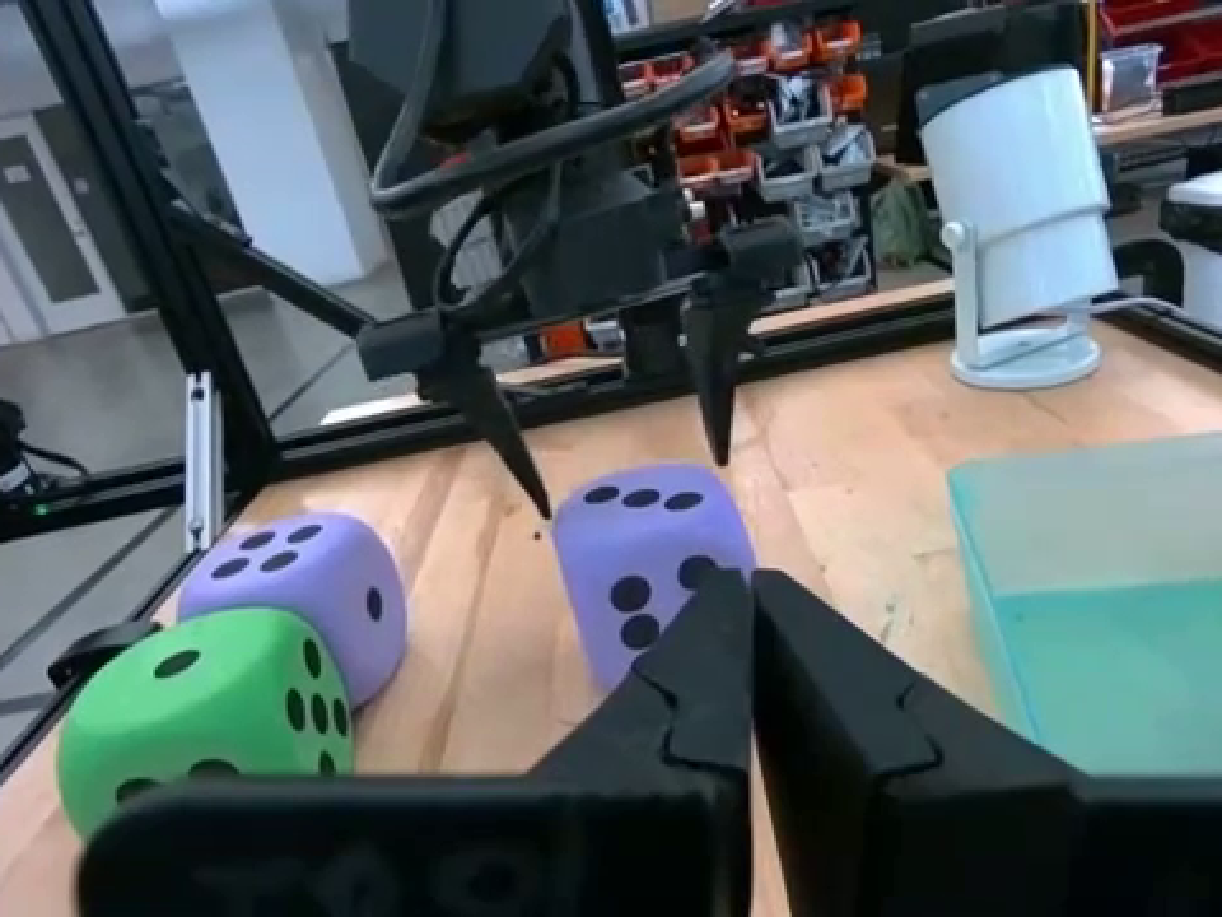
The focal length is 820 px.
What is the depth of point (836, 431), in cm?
56.8
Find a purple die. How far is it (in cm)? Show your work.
Pixel: (311, 569)
Edge pixels: (221, 545), (405, 637)
Apparent span = sqrt((405 - 221)**2 + (637 - 545)**2) = 206 px
Physical span ~ 9.7 cm
Depth = focal length * physical span / apparent span = 820 * 9.7 / 206 = 38.6 cm
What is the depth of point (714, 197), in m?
2.190
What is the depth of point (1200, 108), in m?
2.085
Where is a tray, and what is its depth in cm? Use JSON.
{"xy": [1126, 538], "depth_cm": 35.8}
